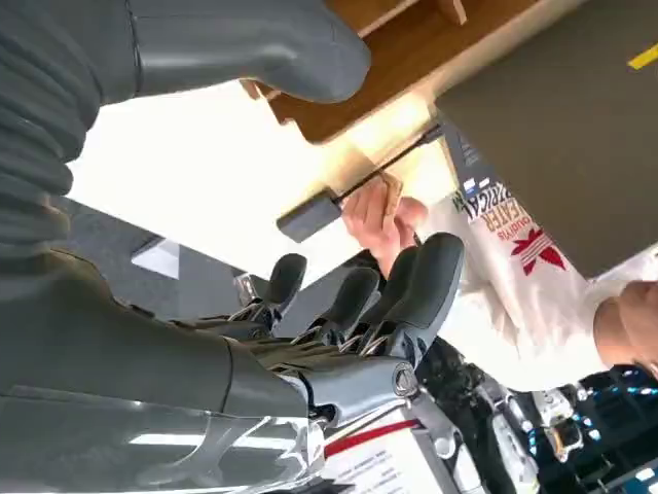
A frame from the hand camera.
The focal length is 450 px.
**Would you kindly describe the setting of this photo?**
An indoor space with machinery in the background

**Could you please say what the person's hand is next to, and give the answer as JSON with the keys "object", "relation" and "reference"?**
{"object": "person's hand", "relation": "next to", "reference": "dark tool with a thin rod"}

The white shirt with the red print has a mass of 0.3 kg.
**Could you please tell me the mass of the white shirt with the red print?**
The white shirt with the red print has a mass of 0.3 kg.

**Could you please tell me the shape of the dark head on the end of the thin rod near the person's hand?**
Roughly rectangular and block-like

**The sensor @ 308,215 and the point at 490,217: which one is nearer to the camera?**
sensor @ 308,215

